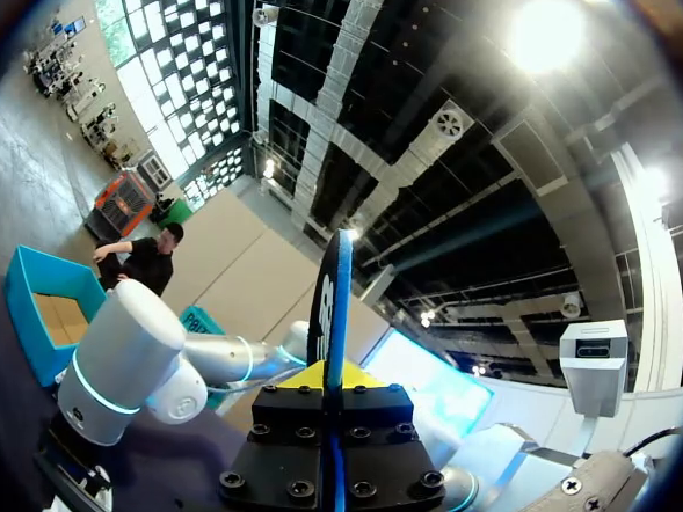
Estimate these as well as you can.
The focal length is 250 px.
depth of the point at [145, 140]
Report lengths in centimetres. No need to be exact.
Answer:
276 cm.
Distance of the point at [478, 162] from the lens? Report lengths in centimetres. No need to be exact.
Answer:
307 cm.
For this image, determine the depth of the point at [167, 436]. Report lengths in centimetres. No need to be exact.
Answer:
42 cm.
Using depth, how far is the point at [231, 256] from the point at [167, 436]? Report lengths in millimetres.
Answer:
2033 mm.
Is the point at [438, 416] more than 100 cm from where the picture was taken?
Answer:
Yes.
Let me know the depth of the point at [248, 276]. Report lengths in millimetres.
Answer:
2259 mm.
